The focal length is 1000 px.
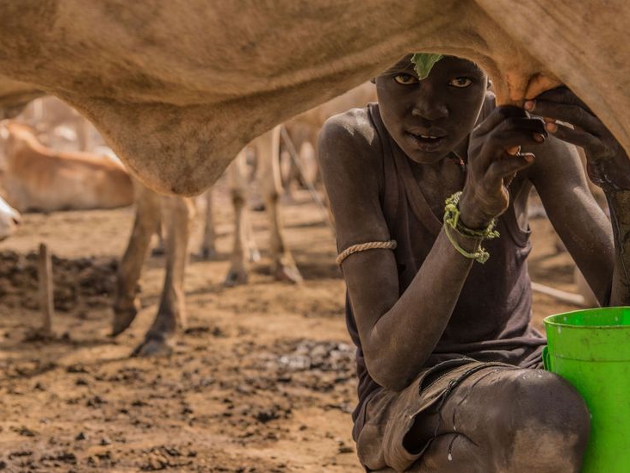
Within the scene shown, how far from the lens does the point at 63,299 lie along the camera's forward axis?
7064mm

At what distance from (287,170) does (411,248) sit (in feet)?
44.3

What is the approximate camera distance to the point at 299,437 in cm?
419

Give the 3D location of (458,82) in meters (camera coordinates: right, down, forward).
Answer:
(0.33, -0.35, 2.28)

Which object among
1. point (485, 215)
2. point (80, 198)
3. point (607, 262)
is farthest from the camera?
point (80, 198)

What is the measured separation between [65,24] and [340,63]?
44 cm

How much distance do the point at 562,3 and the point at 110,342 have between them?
4.92m

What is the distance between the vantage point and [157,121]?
1.72m

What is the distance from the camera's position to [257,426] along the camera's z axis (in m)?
4.35

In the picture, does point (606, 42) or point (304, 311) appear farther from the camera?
point (304, 311)

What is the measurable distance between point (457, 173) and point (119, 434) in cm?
230

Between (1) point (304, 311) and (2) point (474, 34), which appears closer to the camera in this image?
(2) point (474, 34)

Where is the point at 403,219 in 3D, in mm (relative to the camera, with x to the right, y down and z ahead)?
(220, -43, 2492)

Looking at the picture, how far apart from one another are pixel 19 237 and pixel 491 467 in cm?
906

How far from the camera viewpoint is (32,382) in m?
5.12

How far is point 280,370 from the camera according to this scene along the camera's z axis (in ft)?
17.3

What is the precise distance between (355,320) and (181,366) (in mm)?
2979

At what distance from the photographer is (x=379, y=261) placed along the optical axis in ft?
7.68

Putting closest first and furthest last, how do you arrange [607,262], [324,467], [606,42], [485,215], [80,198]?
[606,42] < [485,215] < [607,262] < [324,467] < [80,198]

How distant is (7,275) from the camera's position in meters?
7.52

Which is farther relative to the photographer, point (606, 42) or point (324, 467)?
point (324, 467)

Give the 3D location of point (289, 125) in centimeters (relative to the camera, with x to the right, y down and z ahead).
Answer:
(-32, -142, 1270)

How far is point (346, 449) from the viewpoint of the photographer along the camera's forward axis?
4003 mm
